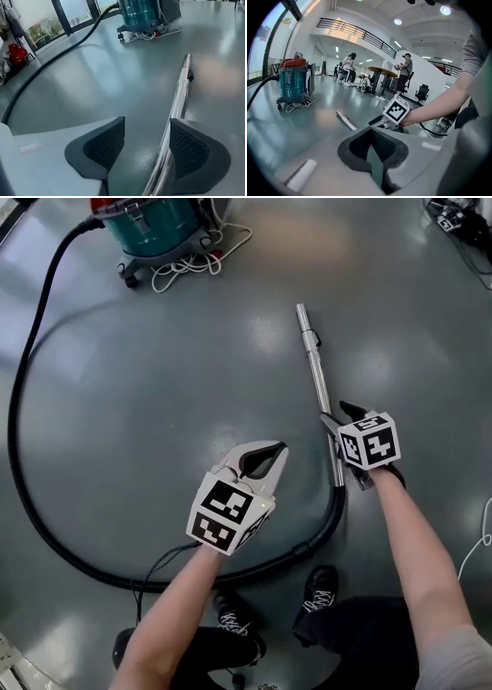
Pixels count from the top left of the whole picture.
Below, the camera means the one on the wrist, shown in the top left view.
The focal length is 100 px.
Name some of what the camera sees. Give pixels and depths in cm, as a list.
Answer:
- metal vacuum wand (180, 92): 24.1 cm

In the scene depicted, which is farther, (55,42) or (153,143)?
(55,42)

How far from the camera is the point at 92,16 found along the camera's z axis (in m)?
2.102

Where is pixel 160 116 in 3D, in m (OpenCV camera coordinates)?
(0.100, 0.054, 0.270)

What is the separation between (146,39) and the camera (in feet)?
1.954

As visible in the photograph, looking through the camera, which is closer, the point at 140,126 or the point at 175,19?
the point at 140,126

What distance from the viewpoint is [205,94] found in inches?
9.58

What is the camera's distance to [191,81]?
0.858 ft

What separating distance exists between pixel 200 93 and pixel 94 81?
43.7 cm

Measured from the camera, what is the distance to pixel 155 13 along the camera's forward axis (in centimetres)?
50.7

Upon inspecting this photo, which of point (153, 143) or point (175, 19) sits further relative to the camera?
point (175, 19)

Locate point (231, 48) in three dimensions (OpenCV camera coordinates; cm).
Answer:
(51.7, -20.0, 27.5)

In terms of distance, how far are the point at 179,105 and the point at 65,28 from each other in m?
2.890

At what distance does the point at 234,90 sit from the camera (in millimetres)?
200

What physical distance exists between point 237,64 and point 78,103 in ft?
2.181

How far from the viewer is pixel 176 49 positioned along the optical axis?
0.423 m

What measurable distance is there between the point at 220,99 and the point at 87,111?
429mm

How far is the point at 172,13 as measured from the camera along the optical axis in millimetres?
528
